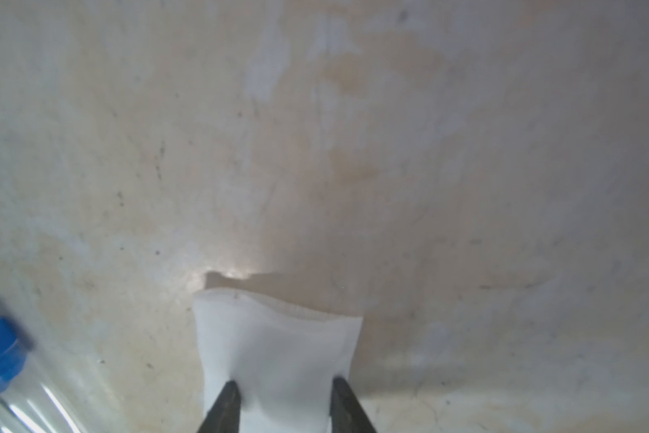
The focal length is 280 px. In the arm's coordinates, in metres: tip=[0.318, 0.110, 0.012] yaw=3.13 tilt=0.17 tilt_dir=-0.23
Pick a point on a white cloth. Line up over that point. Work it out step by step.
White cloth: at (281, 347)
Going straight down, the gripper lands at: (288, 387)
Gap right in the image: about -0.001 m
Gap up in the image: about 0.018 m
Image right, in the arm's axes = (cos(yaw), sin(yaw)) = (cos(3.13), sin(3.13)) = (-1.000, 0.012)
Image up, in the arm's axes = (-sin(yaw), cos(yaw)) = (-0.012, -1.000)
Move = gap right * image right + gap up * image up = -0.001 * (-1.000, 0.012) + 0.018 * (-0.012, -1.000) = (0.001, -0.018) m
Target = tip + move = (0.318, 0.110) + (0.001, -0.018) = (0.319, 0.092) m
Length of the move = sqrt(0.001^2 + (-0.018)^2) = 0.018 m
Lined up before moving (within 0.02 m)? 0.018 < 0.02, so yes
